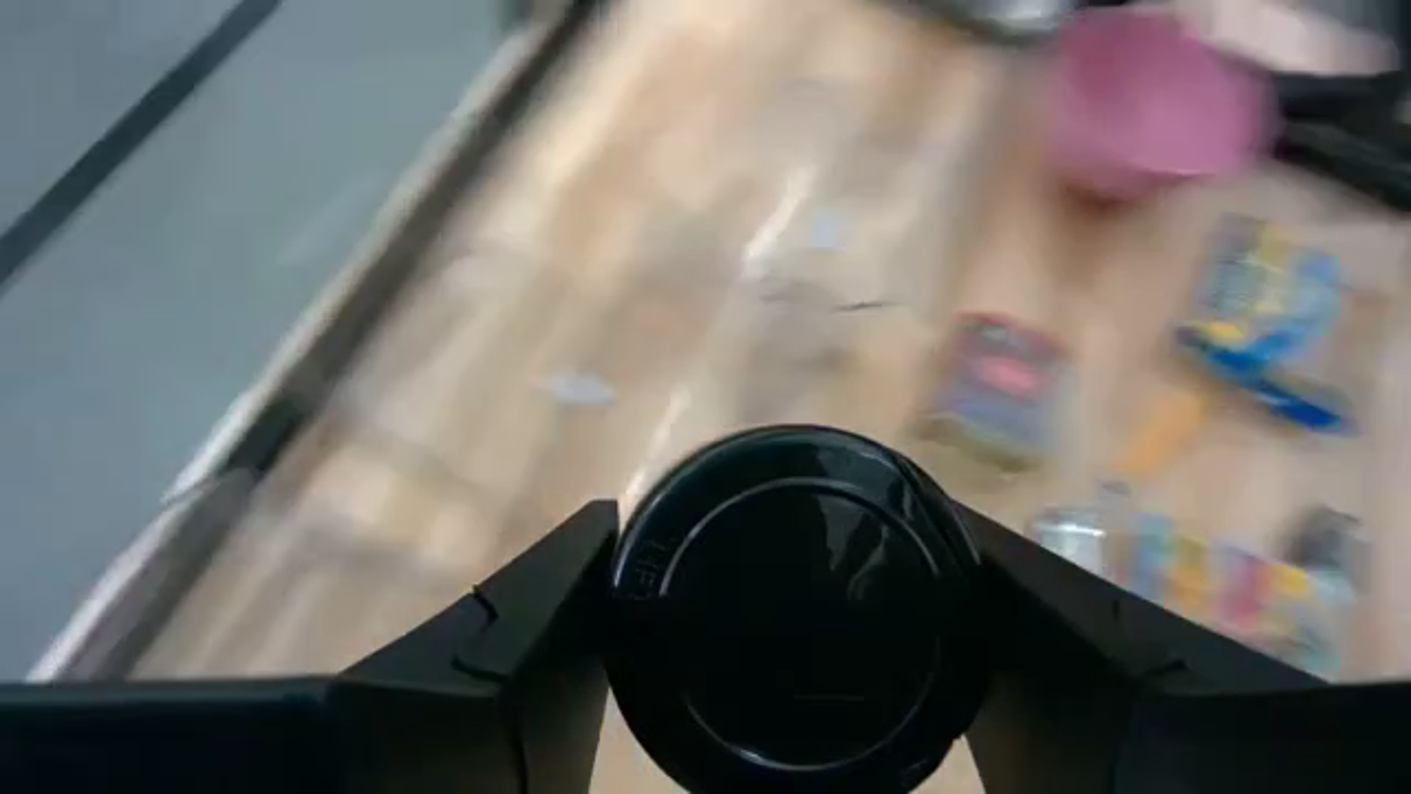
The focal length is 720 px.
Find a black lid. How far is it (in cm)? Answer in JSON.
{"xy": [796, 653], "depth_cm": 7.7}
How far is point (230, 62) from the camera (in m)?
1.448
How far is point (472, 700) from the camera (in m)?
0.054
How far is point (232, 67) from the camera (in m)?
1.445
